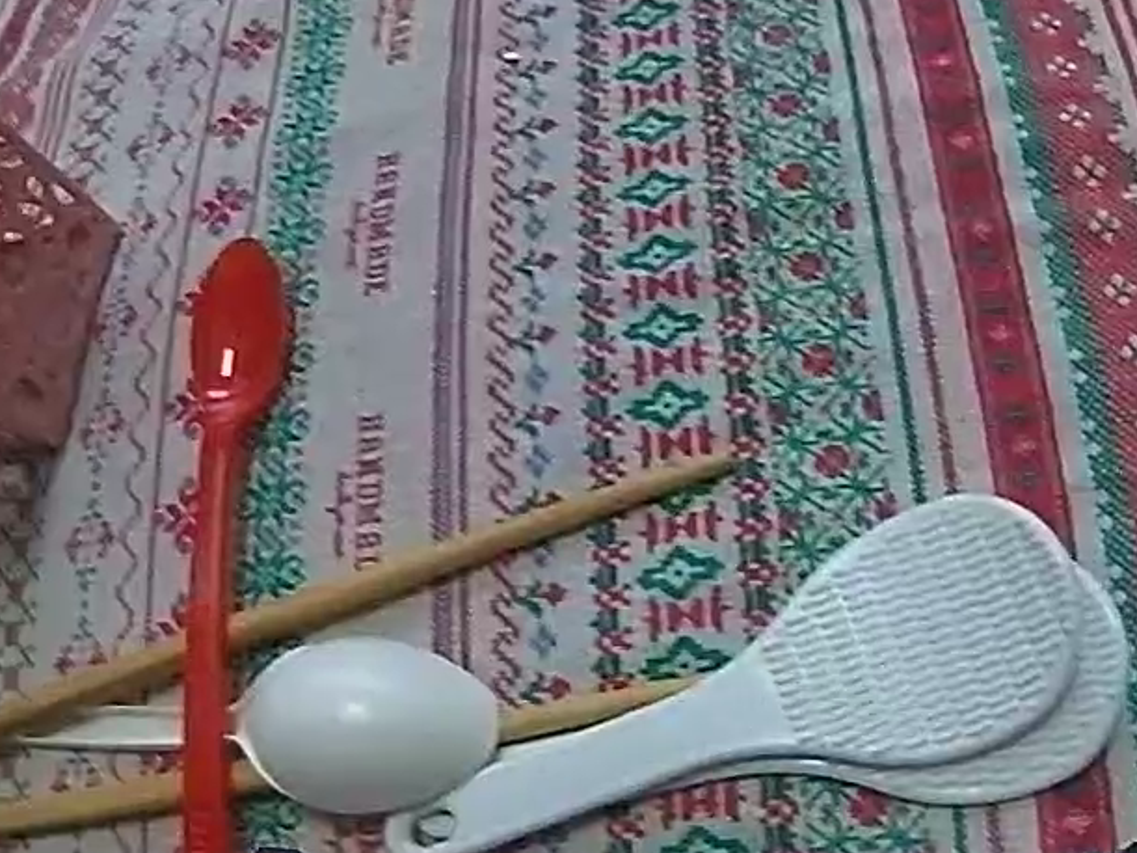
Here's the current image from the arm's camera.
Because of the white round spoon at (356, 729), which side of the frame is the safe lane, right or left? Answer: right
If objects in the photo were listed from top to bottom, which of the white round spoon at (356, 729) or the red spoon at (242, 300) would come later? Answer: the white round spoon
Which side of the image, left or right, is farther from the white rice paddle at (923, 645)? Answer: left
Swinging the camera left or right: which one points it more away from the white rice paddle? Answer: left
